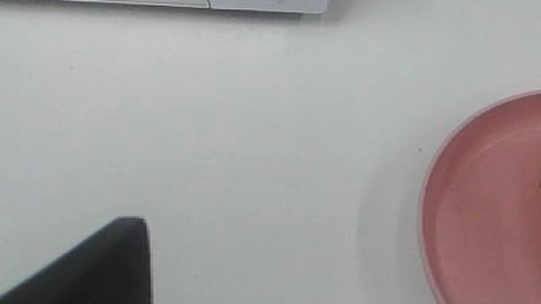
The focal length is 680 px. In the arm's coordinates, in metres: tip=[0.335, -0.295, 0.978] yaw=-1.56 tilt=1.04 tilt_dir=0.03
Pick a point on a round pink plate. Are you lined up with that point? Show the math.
Round pink plate: at (490, 215)
Going straight down, the gripper lands: below the picture
Error right in the picture ≈ 0.074 m
Error up in the picture ≈ 0.142 m
Picture right, in the arm's axes = (cos(yaw), sin(yaw)) = (cos(-1.56), sin(-1.56)) = (0.011, -1.000)
Picture up, in the arm's axes = (-sin(yaw), cos(yaw)) = (1.000, 0.011)
Move = error right × picture right + error up × picture up = 0.074 × (0.011, -1.000) + 0.142 × (1.000, 0.011) = (0.143, -0.072) m
Target = tip + move = (0.335, -0.295) + (0.143, -0.072) = (0.478, -0.367) m
Length of the move = √(0.143² + (-0.072)²) = 0.160 m
Lined up (within 0.02 m)? 0.160 ≥ 0.02, so no
